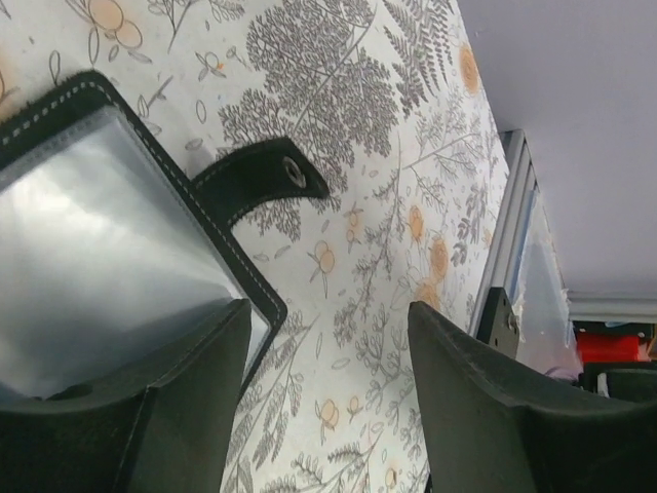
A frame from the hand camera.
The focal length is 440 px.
How far away from the fingertips is the card holder at (53, 247)? 8.2 centimeters.
